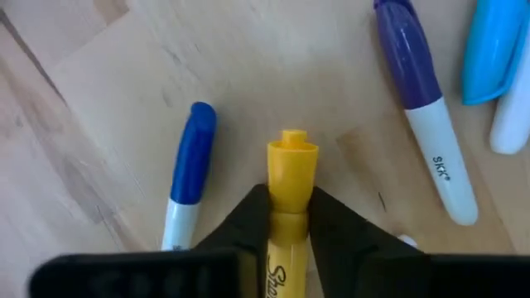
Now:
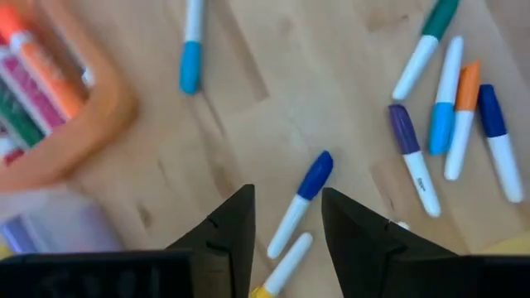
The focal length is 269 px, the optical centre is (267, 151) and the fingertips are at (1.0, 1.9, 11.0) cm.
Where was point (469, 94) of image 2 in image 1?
out of view
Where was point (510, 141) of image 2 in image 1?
out of view
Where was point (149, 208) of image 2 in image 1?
out of view
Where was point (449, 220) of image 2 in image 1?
[495, 227]
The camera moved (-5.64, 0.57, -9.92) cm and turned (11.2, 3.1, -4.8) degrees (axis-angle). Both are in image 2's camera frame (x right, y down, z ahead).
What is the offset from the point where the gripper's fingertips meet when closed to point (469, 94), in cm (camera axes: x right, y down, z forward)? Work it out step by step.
In image 1: out of view, so can't triangulate
Estimated depth ≈ 19.2 cm
Right of the camera ≈ 14.7 cm
Down from the camera ≈ -4.1 cm
Offset = (right, down, depth) − fingertips = (14.7, -4.1, 19.2) − (1.0, 1.9, 11.0) = (13.7, -6.0, 8.2) cm
Between the fingers? no
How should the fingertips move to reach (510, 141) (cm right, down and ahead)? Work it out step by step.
In image 1: out of view, so can't triangulate
Estimated depth ≈ 20.1 cm
Right of the camera ≈ 18.4 cm
Down from the camera ≈ -0.7 cm
Offset = (right, down, depth) − fingertips = (18.4, -0.7, 20.1) − (1.0, 1.9, 11.0) = (17.4, -2.6, 9.1) cm
Between the fingers? no
